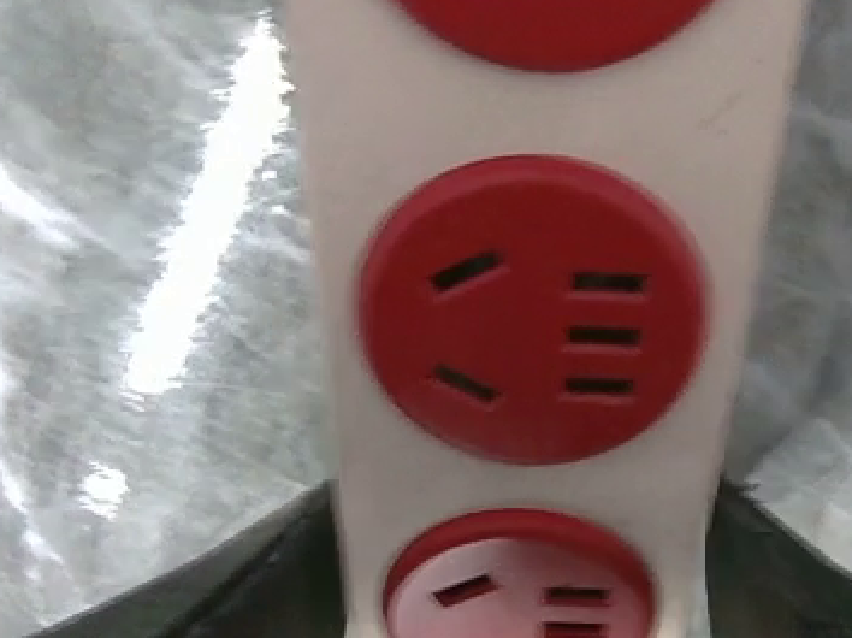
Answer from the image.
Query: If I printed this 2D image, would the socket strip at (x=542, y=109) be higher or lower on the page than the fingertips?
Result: higher
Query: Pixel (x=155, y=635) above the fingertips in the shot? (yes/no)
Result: no
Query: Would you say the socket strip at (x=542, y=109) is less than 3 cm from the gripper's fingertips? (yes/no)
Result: no
